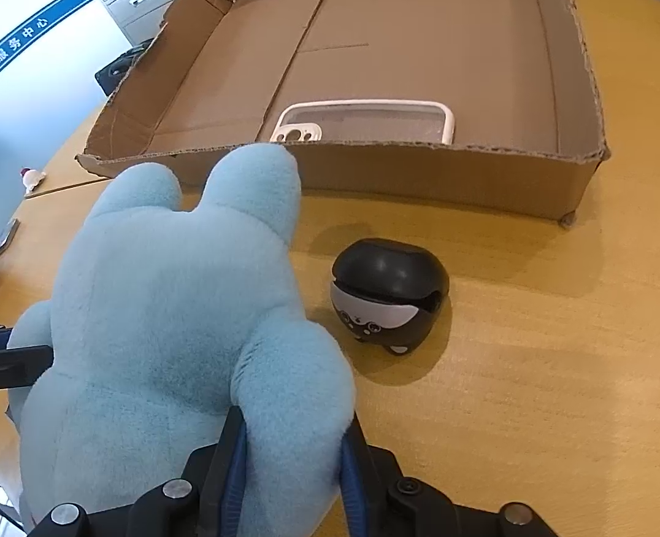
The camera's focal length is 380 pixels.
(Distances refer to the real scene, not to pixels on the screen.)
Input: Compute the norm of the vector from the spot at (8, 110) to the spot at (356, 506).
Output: Roughly 67.0 in
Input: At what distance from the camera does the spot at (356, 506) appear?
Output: Roughly 2.8 in
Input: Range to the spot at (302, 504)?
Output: Roughly 3.5 in
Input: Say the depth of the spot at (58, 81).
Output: Roughly 44.5 in
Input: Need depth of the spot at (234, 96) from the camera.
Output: Roughly 14.2 in
